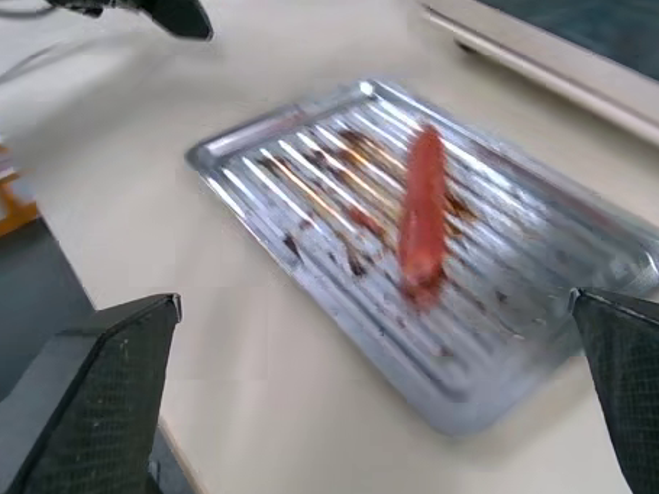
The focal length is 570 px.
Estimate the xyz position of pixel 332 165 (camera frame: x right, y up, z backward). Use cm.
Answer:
(0.2, 4.7, -33.1)

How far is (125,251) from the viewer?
302 millimetres

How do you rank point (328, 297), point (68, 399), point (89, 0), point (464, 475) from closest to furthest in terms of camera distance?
point (68, 399) < point (464, 475) < point (328, 297) < point (89, 0)

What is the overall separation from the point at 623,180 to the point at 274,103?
0.228m

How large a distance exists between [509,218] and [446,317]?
0.234ft

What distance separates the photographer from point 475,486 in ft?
0.609

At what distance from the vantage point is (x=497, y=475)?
18.7 centimetres

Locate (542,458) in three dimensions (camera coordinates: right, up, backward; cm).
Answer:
(7.2, -7.2, -18.8)

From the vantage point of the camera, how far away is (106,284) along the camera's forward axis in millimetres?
282

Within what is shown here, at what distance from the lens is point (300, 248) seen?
0.283 metres

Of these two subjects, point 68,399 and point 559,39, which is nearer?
point 68,399

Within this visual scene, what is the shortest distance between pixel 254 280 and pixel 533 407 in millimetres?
137

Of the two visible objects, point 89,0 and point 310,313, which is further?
point 89,0

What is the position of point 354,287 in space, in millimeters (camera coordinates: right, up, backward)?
(11, -18, -258)

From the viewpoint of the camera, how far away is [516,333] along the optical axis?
0.227 meters

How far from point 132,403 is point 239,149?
11.18 inches

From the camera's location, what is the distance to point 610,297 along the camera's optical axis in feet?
0.302

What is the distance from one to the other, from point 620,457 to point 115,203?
0.309m

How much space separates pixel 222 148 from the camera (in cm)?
35.0

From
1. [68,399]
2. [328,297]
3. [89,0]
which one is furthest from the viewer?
[89,0]

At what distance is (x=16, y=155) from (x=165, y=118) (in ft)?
0.327

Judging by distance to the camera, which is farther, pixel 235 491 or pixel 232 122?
pixel 232 122

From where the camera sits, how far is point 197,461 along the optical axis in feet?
0.686
